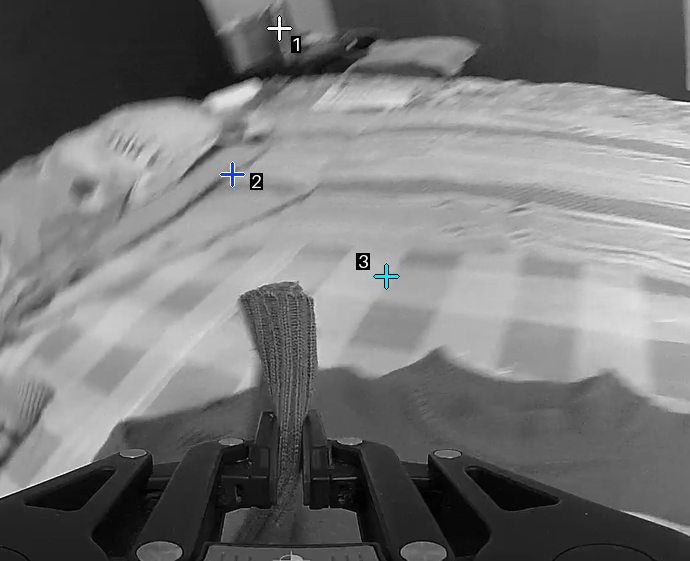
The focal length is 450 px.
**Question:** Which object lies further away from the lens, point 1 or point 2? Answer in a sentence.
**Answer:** That's point 1.

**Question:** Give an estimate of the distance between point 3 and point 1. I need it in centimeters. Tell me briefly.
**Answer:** About 118.2cm apart.

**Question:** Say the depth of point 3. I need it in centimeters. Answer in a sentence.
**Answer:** The depth is 39.7cm.

